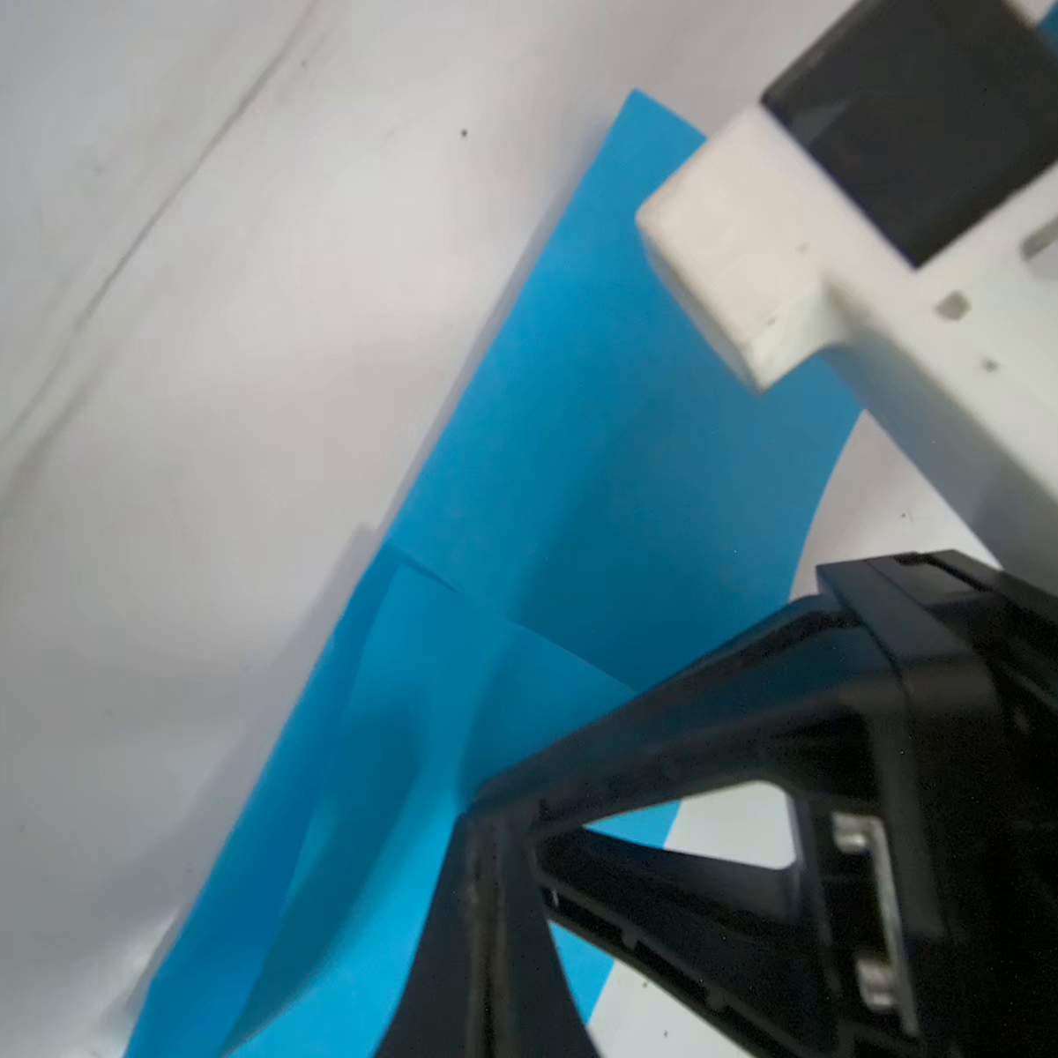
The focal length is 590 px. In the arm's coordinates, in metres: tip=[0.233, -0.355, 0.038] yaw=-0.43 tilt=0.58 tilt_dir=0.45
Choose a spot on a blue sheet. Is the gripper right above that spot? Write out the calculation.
Blue sheet: at (601, 526)
Where the gripper would land: (423, 776)
Error right in the picture ≈ 0.041 m
Error up in the picture ≈ 0.046 m
Picture right, in the arm's axes = (cos(yaw), sin(yaw)) = (cos(-0.43), sin(-0.43)) = (0.909, -0.417)
Picture up, in the arm's axes = (-sin(yaw), cos(yaw)) = (0.417, 0.909)
Move = error right × picture right + error up × picture up = 0.041 × (0.909, -0.417) + 0.046 × (0.417, 0.909) = (0.056, 0.025) m
Goal = tip + move = (0.233, -0.355) + (0.056, 0.025) = (0.289, -0.330) m
Distance to move = √(0.056² + 0.025²) = 0.061 m
Lined up (within 0.02 m)? 0.061 ≥ 0.02, so no
